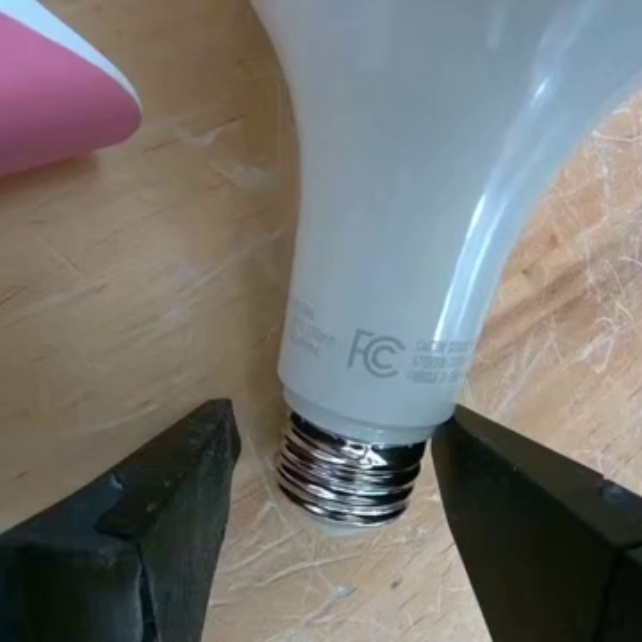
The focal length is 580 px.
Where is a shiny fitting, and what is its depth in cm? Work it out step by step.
Position in the image: (346, 475)
Edges: (279, 460), (411, 490)
Size in pixels = √((411 - 279)² + (490 - 460)²) = 135 px
Physical size ≈ 2.4 cm
Distance from the camera = focal length × physical size / size in pixels = 580 × 2.4 / 135 = 10.3 cm
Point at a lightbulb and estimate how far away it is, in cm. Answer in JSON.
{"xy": [453, 90], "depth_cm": 7.8}
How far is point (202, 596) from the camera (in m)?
0.088
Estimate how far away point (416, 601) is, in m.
0.129
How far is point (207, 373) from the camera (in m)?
0.106
